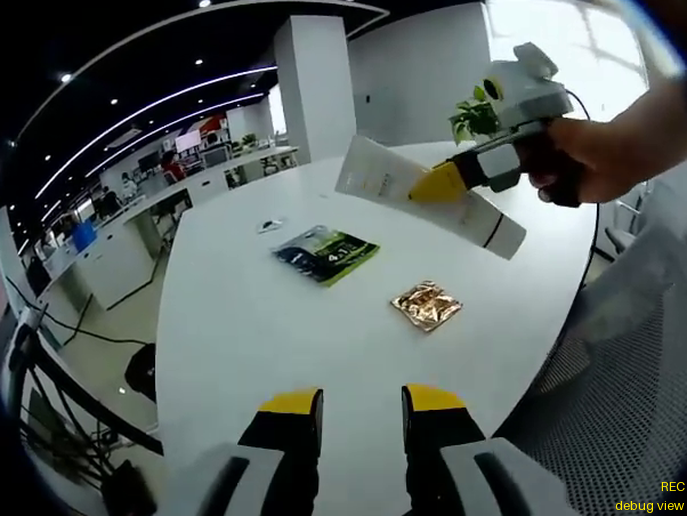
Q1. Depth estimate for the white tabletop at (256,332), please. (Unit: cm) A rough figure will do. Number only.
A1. 26

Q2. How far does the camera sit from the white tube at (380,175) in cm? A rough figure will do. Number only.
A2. 20

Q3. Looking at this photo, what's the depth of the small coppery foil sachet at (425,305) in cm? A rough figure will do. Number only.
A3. 26

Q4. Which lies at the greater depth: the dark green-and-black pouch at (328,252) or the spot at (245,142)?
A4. spot at (245,142)

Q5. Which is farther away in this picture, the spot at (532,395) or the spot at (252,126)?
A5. spot at (252,126)

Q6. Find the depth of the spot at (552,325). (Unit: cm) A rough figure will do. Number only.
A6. 19

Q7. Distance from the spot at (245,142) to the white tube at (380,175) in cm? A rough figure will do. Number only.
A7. 557

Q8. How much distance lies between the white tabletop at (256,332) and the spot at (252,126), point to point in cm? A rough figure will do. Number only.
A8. 653

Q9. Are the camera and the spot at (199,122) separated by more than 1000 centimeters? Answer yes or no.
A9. No.

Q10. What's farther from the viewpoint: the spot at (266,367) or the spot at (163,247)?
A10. spot at (163,247)

